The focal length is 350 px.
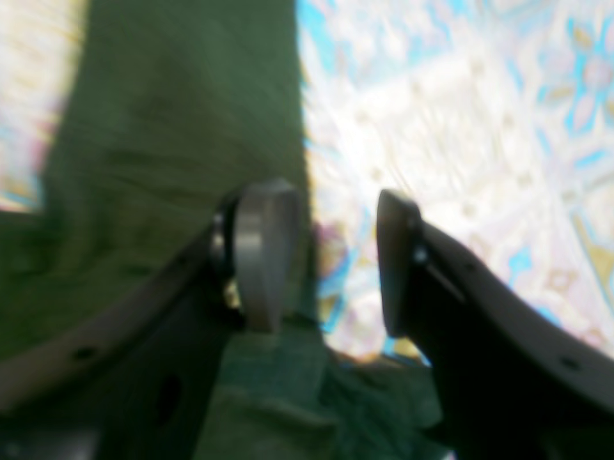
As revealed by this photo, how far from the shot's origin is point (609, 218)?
0.170 meters

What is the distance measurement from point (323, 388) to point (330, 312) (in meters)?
0.038

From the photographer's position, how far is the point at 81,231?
7.69 inches

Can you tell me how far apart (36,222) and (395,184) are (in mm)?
197

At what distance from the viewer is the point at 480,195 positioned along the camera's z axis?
0.181 metres

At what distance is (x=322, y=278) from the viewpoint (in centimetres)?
19.2

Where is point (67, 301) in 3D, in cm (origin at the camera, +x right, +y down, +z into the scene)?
(-13.0, 3.9, 19.7)

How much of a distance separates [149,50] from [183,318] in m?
0.177

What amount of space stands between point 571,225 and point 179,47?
8.92 inches

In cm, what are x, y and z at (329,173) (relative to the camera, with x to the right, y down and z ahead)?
(1.2, -3.1, 19.3)

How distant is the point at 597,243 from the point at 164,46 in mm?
250

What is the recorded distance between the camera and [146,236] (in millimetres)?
191

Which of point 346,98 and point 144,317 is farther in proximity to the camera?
point 346,98

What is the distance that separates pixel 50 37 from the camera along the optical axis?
0.723 ft

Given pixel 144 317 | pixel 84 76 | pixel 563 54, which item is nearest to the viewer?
pixel 144 317

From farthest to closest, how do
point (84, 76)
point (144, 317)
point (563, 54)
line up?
1. point (84, 76)
2. point (563, 54)
3. point (144, 317)

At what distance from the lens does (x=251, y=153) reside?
7.24 inches

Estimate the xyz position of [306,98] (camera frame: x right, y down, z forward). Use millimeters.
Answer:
(0, -73, 194)

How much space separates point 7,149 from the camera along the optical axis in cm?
22.1

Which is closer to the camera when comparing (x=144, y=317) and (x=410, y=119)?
(x=144, y=317)

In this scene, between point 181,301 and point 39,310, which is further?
point 39,310

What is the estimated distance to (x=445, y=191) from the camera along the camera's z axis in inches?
7.22

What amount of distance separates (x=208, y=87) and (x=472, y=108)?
14.2cm
